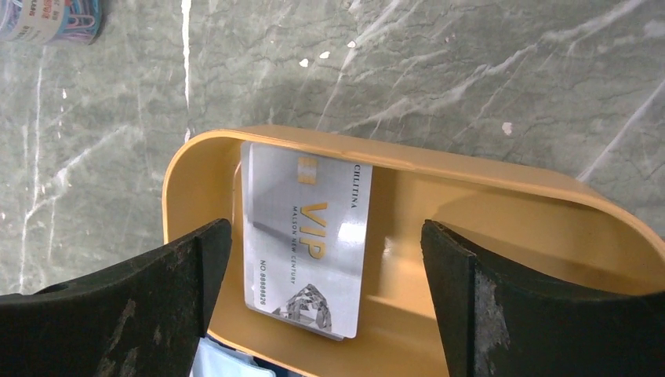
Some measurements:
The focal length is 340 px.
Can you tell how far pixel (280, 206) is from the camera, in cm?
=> 15.0
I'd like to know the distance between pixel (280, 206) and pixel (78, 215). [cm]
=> 19.1
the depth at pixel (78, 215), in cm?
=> 24.6
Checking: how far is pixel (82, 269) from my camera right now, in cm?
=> 26.1
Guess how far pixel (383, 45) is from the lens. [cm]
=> 14.5
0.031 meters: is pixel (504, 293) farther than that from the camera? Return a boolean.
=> true
